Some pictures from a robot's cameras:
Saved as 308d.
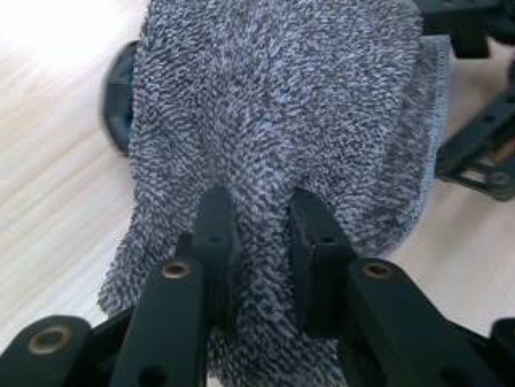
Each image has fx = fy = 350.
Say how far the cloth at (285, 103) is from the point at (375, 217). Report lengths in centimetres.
Approx. 4.4 centimeters
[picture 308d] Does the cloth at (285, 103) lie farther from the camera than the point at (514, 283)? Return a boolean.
False
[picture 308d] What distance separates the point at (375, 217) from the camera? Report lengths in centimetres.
Approx. 11.0 centimeters
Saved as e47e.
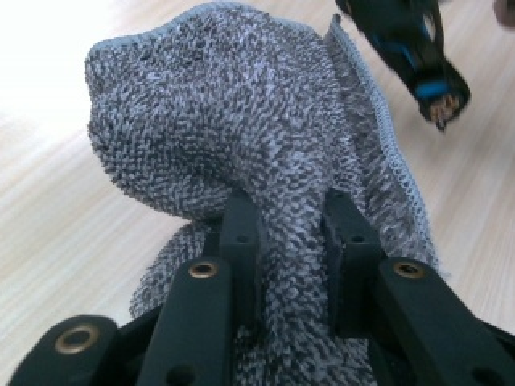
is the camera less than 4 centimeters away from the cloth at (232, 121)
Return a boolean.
False
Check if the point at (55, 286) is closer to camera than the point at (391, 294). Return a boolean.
False
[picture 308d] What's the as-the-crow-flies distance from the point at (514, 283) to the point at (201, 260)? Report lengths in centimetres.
Approx. 19.1 centimeters
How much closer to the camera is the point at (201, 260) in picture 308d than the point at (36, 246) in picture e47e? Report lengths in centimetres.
13.2 centimeters
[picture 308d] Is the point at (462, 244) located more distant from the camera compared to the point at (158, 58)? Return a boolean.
True
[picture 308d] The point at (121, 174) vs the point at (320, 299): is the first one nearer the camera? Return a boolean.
False
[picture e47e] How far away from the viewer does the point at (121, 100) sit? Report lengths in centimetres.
Approx. 9.4 centimeters
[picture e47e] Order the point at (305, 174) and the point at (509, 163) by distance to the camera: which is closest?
The point at (305, 174)
